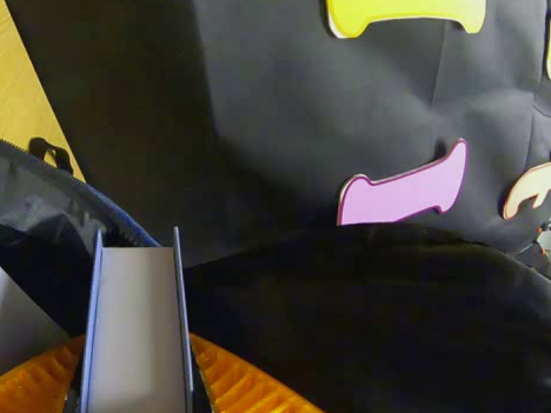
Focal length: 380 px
Of the white-paged book seen at (135, 395) and pixel (137, 19), which sits deeper in the scene?
pixel (137, 19)
Of pixel (123, 342) and pixel (354, 22), which sits deeper in the scene?
pixel (354, 22)
Of pixel (97, 88) and pixel (165, 253), which sits deeper in the scene?
pixel (97, 88)
Of pixel (164, 81) and pixel (393, 6), which sits deeper in the scene?
pixel (393, 6)
What distance separates pixel (393, 6) from the white-paged book seen at (135, 395)? Spell it out.
twenty inches
How far is pixel (354, 22) to pixel (137, 19)? Spell it out.
ten inches
